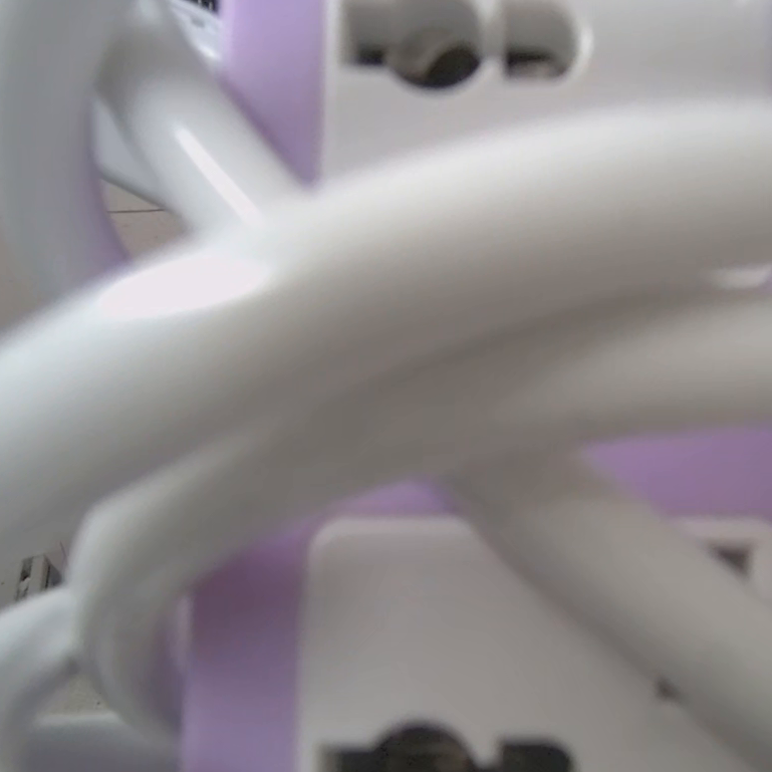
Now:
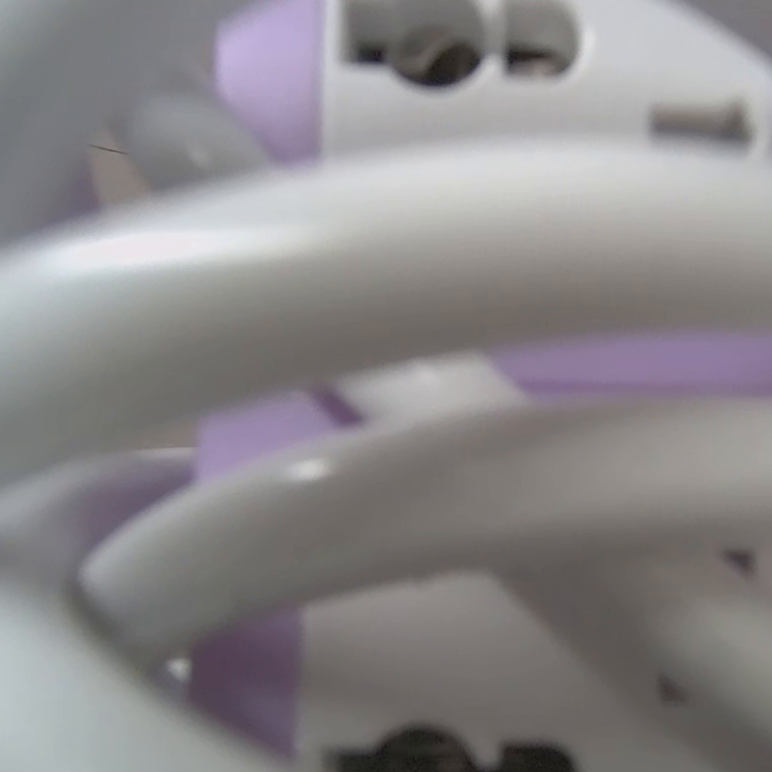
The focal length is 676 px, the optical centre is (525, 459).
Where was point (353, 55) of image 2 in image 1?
moved
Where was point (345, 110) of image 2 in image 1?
moved
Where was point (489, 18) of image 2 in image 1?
moved
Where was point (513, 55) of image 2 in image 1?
moved
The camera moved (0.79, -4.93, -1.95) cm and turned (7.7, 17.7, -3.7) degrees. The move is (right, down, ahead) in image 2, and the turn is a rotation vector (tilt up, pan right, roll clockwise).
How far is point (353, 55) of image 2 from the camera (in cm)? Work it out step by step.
In image 1: it moved, so can't triangulate
Depth ≈ 6.3 cm
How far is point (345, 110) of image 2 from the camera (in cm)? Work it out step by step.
In image 1: it moved, so can't triangulate
Depth ≈ 6.1 cm
